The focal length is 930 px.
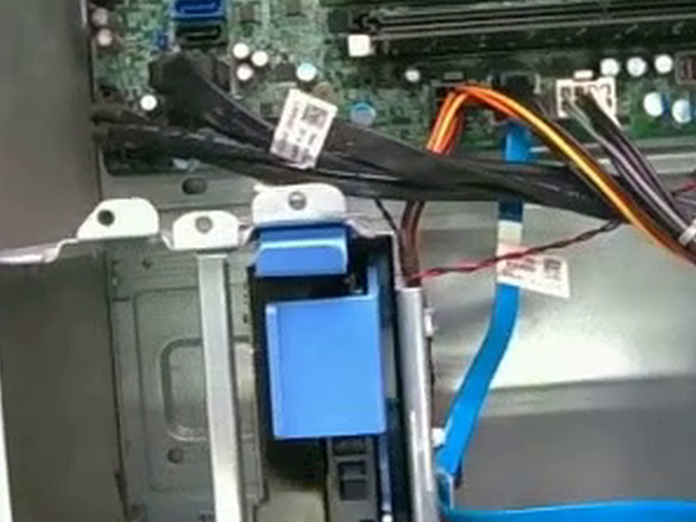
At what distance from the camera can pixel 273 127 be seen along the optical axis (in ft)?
0.814

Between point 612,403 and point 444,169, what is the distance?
13.3 centimetres

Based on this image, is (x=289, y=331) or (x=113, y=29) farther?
(x=113, y=29)

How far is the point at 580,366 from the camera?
33.5 cm

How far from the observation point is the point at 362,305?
0.176 m

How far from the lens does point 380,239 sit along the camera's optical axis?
7.36 inches

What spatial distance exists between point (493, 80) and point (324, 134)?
0.083 m

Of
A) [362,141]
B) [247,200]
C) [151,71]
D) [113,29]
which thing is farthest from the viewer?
[247,200]

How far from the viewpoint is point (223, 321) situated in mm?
179

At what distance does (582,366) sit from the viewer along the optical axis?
13.19 inches

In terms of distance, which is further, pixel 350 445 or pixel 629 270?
pixel 629 270

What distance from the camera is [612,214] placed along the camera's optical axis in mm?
265

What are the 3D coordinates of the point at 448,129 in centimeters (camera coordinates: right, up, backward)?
(3.0, 3.9, -27.5)

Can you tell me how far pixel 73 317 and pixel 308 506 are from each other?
132 millimetres

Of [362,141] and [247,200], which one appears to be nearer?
[362,141]

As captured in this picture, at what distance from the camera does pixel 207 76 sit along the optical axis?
0.260 meters

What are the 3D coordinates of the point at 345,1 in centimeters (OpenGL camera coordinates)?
(-0.1, 8.6, -30.5)

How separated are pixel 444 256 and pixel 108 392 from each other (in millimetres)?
124

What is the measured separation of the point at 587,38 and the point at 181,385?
0.183 metres

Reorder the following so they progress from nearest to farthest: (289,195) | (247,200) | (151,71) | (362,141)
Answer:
1. (289,195)
2. (362,141)
3. (151,71)
4. (247,200)

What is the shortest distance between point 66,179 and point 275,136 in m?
0.065

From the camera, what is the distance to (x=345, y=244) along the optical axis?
0.176 m

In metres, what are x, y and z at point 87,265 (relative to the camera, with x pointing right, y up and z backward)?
(-0.085, -0.001, -0.307)
